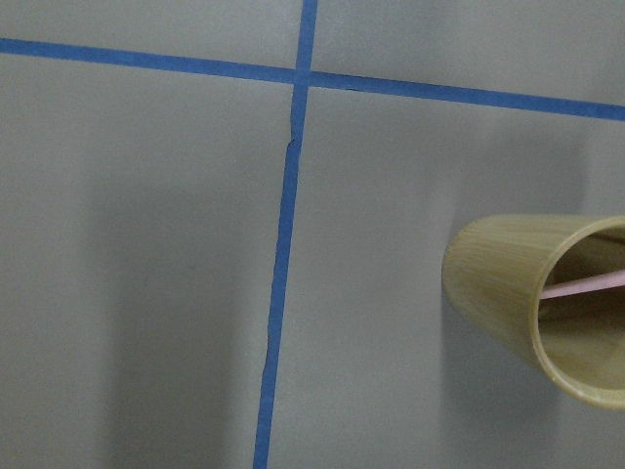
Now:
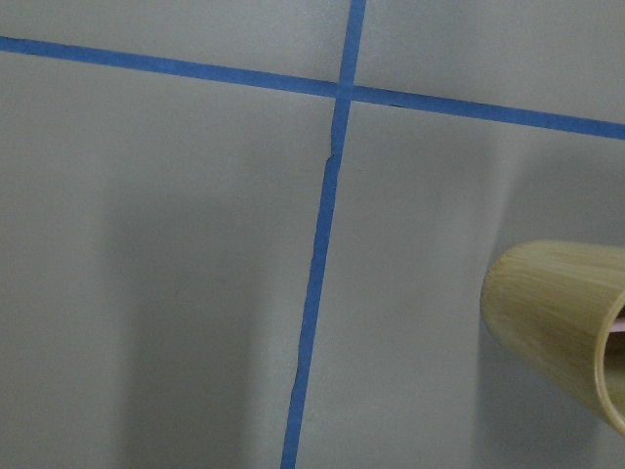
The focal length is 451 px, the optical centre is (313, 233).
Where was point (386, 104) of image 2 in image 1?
[342, 88]
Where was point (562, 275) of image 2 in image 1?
[507, 242]
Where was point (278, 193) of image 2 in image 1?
[242, 179]
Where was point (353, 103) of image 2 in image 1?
[310, 88]
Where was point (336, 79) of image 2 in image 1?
[293, 65]
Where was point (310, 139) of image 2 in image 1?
[270, 125]
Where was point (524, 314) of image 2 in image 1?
[476, 283]
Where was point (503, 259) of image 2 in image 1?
[460, 234]
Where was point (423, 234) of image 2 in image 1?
[383, 213]
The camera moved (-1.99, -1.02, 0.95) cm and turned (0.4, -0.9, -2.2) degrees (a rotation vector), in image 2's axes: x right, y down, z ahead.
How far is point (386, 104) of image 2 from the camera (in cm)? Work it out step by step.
Match in image 1: (342, 88)
Lens distortion: small
With the camera's turn undone = (342, 88) rotated by (-0.4, 0.9, 2.2) degrees = (355, 93)
Parallax in x = 355 - 386 = -31 px
Pixels from centre = 355 - 313 = 42 px
Depth = (focal length * move right - pixels from centre * move ahead) / parallax = (451 * (-1.99) - 42 * 0.95) / (-31) = (-897.49 - 39.9) / (-31) = -937.39 / (-31) = 30.2 cm
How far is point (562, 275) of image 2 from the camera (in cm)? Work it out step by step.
Match in image 1: (507, 242)
Lens distortion: small
With the camera's turn undone = (507, 242) rotated by (-0.4, 0.9, 2.2) degrees = (515, 253)
Parallax in x = 515 - 562 = -47 px
Pixels from centre = 515 - 313 = 202 px
Depth = (focal length * move right - pixels from centre * move ahead) / parallax = (451 * (-1.99) - 202 * 0.95) / (-47) = (-897.49 - 191.9) / (-47) = -1089.39 / (-47) = 23.2 cm
